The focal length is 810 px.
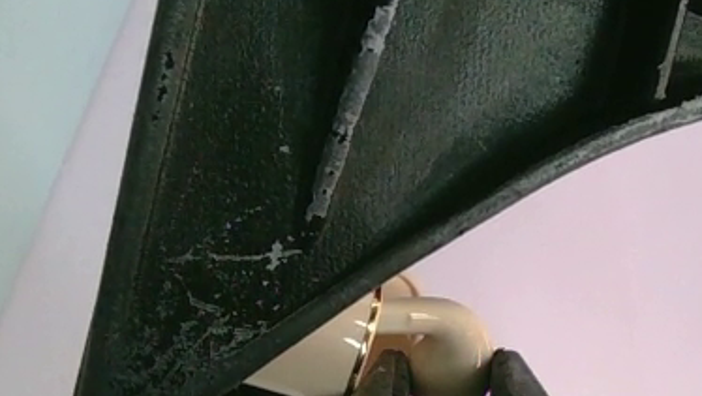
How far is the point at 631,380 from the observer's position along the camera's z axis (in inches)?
31.05

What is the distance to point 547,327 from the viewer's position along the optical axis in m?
0.795

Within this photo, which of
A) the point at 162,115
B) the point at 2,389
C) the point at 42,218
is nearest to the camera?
the point at 162,115

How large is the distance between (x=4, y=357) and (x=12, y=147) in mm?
195

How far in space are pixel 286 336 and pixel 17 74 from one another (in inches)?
22.58

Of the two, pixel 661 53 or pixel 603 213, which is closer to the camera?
pixel 661 53

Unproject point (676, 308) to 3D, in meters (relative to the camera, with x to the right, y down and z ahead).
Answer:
(0.347, 0.117, 0.819)

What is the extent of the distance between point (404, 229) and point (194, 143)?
2.9 cm

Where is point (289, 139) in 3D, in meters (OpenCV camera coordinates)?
(-0.007, -0.007, 0.102)

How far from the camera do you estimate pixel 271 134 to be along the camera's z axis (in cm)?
10.2

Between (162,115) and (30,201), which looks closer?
(162,115)

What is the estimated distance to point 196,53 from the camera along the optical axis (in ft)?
0.321

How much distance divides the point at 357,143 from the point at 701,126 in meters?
0.888

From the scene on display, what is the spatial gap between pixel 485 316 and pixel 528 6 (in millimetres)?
712

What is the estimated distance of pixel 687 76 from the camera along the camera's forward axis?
0.348ft

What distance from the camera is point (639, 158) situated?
2.847ft

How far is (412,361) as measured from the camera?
0.435 feet

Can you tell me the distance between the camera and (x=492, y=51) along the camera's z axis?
0.340 feet

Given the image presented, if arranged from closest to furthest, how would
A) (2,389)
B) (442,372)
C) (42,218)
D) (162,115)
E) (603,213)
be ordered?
1. (162,115)
2. (442,372)
3. (2,389)
4. (42,218)
5. (603,213)

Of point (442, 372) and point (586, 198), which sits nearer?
point (442, 372)

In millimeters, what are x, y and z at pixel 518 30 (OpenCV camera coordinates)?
(22, -21, 104)

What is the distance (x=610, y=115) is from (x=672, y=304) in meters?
0.786

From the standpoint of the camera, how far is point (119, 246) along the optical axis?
101 mm
